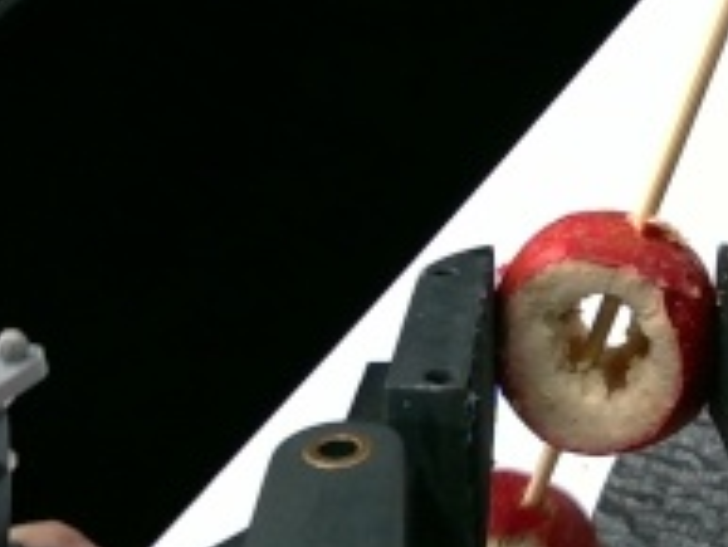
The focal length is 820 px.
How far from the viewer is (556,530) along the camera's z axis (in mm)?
115

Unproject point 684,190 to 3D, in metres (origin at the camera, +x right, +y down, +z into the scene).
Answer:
(0.134, -0.035, 0.326)

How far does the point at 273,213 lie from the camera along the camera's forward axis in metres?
1.34

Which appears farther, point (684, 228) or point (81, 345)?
point (81, 345)

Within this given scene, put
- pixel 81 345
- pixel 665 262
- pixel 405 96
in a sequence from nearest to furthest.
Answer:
pixel 665 262 → pixel 81 345 → pixel 405 96

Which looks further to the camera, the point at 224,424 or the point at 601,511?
the point at 224,424

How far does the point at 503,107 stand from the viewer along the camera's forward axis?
144.0 centimetres

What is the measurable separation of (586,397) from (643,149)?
0.32 meters

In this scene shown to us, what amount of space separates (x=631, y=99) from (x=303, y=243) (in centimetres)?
95.1

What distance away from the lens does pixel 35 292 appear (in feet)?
4.13

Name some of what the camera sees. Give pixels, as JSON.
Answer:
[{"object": "skewer", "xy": [718, 43]}]

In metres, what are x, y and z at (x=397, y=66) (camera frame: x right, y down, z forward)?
(0.061, -0.345, 1.376)

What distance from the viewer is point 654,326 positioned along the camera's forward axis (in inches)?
3.57

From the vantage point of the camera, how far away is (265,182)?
1.33 meters

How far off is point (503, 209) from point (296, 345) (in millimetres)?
935

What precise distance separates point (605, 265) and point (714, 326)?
16 mm

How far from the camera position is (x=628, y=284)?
91mm

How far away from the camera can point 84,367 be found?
1287mm
